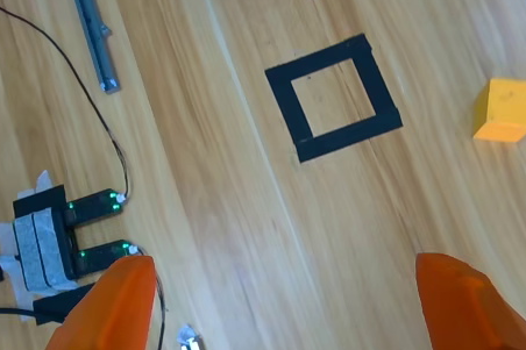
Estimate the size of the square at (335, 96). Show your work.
Real size ≈ 10.0 cm
Opposite edges: (284, 116), (383, 79)
Apparent size = √((383 - 284)² + (116 - 79)²) = 106 px
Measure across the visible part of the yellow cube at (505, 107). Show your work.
Real size ≈ 5.2 cm
Opposite edges: (503, 141), (508, 80)
Apparent size = √((508 - 503)² + (141 - 80)²) = 61 px
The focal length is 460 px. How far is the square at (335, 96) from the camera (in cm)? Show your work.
Depth = focal length · real size / apparent size = 460 · 10.0 / 106 = 43.4 cm
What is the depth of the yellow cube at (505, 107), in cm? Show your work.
Depth = focal length · real size / apparent size = 460 · 5.2 / 61 = 39.2 cm
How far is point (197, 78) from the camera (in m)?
0.451
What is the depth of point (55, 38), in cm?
47.3
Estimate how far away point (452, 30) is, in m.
0.431
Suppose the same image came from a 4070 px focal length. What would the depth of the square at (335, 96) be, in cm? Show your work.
Depth = focal length · real size / apparent size = 4070 · 10.0 / 106 = 384.0 cm
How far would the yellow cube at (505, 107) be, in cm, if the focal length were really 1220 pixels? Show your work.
Depth = focal length · real size / apparent size = 1220 · 5.2 / 61 = 104.0 cm
